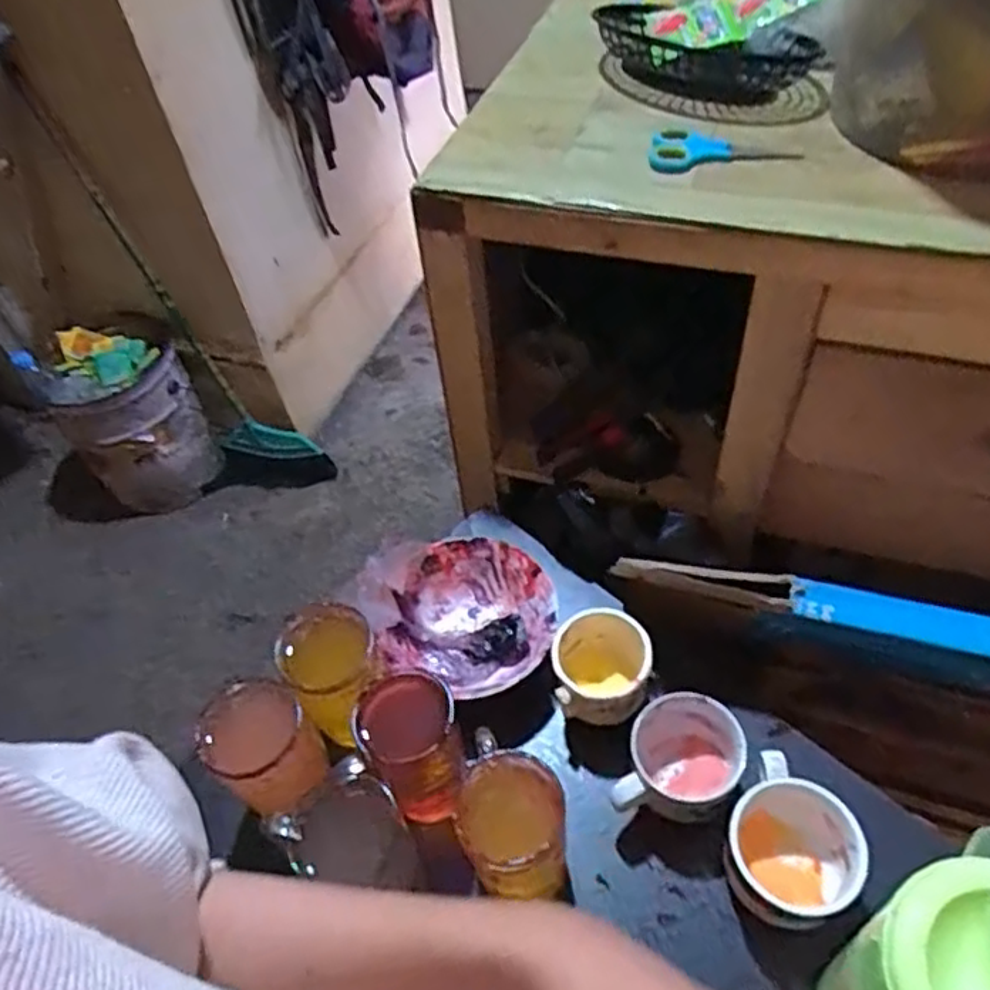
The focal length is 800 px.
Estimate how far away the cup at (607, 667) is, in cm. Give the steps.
Edge pixels: (601, 607), (601, 726)
True size ≈ 9.9 cm
Size in the image = 726 - 607 = 119 px
Distance from the camera = focal length * true size / size in the image = 800 * 9.9 / 119 = 66.6 cm
